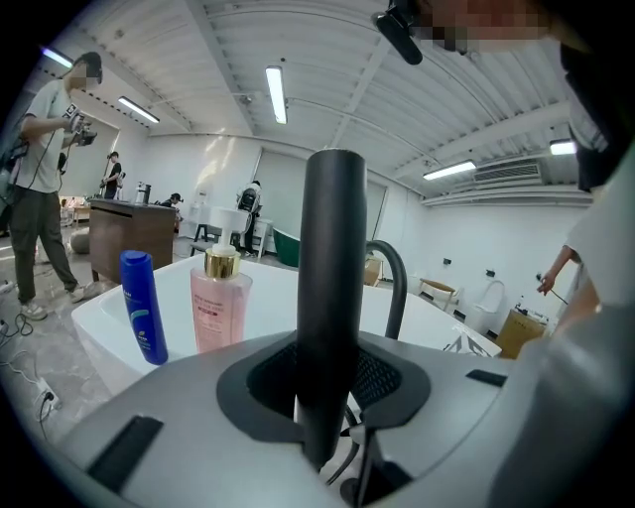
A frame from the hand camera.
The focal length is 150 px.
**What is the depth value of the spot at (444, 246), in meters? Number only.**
3.330

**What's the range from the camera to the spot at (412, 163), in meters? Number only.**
2.658

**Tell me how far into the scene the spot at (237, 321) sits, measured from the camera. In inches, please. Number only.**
5.9

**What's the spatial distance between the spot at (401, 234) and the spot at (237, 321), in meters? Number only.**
4.583

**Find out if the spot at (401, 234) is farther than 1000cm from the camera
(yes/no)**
No

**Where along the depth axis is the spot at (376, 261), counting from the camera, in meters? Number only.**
2.460

